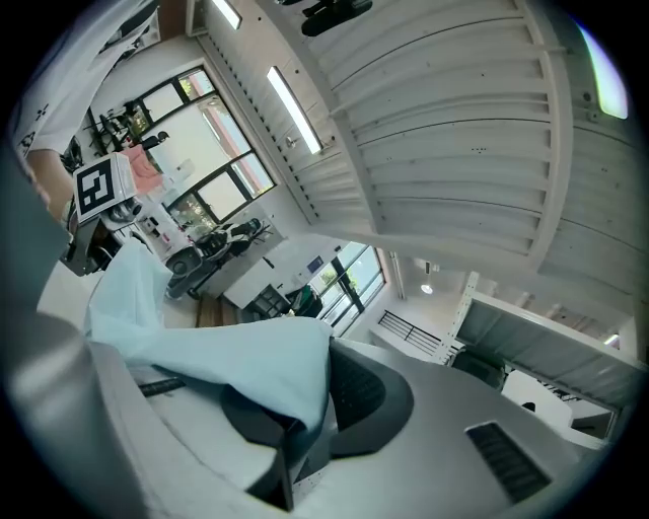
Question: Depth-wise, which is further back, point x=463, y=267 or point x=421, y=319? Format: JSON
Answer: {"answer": "point x=421, y=319"}

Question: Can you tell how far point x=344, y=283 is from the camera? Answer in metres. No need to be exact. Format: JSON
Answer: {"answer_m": 5.3}

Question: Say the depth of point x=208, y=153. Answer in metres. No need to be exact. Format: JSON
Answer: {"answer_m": 2.2}

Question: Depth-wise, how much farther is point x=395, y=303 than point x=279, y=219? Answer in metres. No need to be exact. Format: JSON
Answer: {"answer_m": 3.5}

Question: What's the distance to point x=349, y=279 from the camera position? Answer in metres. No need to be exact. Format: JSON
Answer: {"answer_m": 5.4}

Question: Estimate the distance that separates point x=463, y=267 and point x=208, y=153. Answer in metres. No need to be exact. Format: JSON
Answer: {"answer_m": 4.5}

